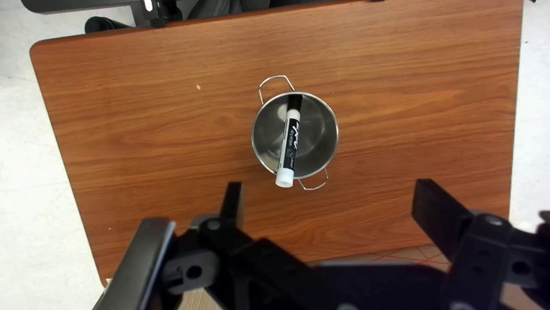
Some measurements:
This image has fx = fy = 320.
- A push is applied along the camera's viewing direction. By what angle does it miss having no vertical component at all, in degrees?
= 74
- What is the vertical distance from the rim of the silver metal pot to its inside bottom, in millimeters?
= 71
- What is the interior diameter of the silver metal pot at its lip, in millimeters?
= 89
